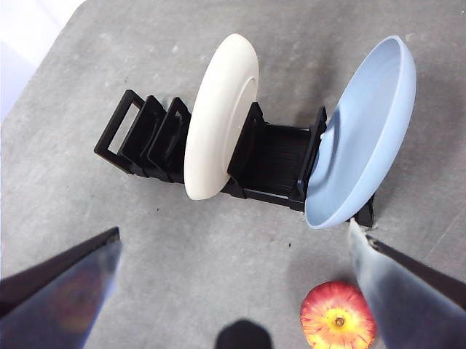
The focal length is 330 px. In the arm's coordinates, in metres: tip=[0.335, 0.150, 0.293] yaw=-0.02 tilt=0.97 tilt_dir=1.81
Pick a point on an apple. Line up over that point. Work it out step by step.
Apple: pixel (338, 316)
Where the gripper would land: (316, 315)
Gap right in the picture: about 0.019 m
Gap up in the picture: about -0.001 m
Picture right, in the arm's axes = (cos(yaw), sin(yaw)) = (cos(-0.02), sin(-0.02)) = (1.000, -0.020)
Picture up, in the arm's axes = (-sin(yaw), cos(yaw)) = (0.020, 1.000)
Move = gap right * picture right + gap up * picture up = 0.019 * (1.000, -0.020) + (-0.001) * (0.020, 1.000) = (0.019, -0.001) m
New position = tip + move = (0.335, 0.150) + (0.019, -0.001) = (0.354, 0.149) m
Length of the move = sqrt(0.019^2 + (-0.001)^2) = 0.019 m
Lined up to begin with (within 0.02 m)? 0.019 < 0.02, so yes
